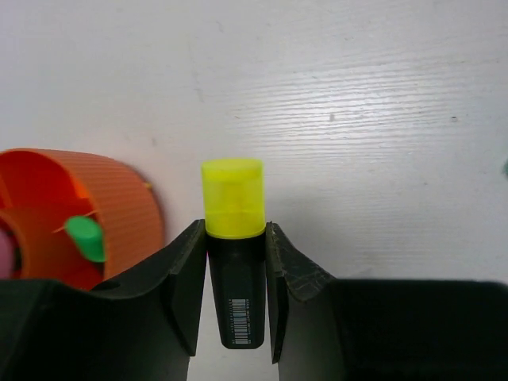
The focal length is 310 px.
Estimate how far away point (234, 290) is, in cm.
14.4
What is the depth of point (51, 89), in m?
0.329
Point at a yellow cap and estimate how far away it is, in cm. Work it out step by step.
Position in the image: (233, 198)
Endpoints: (231, 159), (235, 238)
Span in pixels = sqrt((235 - 231)^2 + (238 - 159)^2) = 79 px
True span ≈ 3.4 cm
Depth = focal length * true span / span in pixels = 310 * 3.4 / 79 = 13.3 cm
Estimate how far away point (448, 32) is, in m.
0.228
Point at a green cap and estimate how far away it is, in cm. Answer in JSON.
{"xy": [85, 232], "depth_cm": 21.4}
